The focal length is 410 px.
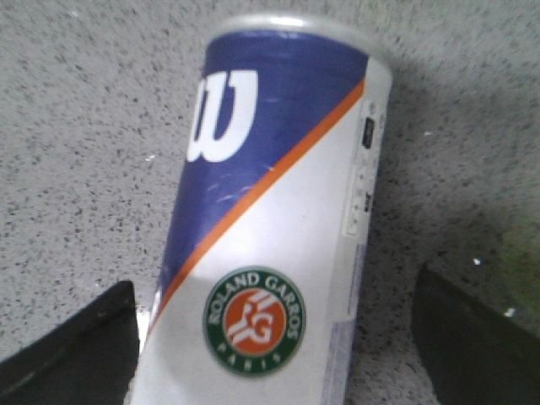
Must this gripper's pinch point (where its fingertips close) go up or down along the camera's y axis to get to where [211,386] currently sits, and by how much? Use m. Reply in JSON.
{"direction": "down", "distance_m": 0.022}

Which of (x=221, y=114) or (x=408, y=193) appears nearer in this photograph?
(x=221, y=114)

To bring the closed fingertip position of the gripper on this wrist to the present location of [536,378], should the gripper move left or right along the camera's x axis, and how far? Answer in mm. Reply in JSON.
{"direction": "right", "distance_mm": 40}

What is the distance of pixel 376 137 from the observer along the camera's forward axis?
137 millimetres

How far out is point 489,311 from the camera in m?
0.090

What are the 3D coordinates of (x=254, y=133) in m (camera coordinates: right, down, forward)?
(-0.004, -0.018, 0.124)

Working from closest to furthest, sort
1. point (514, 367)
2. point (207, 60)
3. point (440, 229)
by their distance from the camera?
point (514, 367) < point (207, 60) < point (440, 229)

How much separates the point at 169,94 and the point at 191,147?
86mm

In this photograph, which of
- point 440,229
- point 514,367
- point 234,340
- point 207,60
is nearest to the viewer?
point 514,367

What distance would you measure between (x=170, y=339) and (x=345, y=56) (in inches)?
3.92

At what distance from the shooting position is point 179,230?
0.430ft

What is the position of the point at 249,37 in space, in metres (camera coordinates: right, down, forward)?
(-0.006, -0.047, 0.128)

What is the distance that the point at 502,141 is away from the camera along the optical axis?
0.188m

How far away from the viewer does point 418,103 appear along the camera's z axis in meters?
0.196

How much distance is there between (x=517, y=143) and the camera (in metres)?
0.187

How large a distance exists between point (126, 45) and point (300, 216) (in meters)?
0.154

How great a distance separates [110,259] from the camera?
0.674 feet

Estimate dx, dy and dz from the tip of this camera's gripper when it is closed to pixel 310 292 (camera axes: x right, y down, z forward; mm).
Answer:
(9, -3, 4)

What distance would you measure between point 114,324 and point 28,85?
0.181 meters

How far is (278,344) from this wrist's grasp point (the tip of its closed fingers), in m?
0.011

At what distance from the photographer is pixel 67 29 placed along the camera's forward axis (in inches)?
8.95

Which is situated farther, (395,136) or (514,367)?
(395,136)

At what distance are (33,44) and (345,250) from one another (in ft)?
0.680

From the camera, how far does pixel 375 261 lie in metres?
0.188

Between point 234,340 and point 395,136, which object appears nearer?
point 234,340

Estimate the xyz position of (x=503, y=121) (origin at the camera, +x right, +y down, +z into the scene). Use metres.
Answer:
(0.107, -0.032, 0.190)

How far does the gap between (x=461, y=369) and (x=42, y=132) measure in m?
0.218
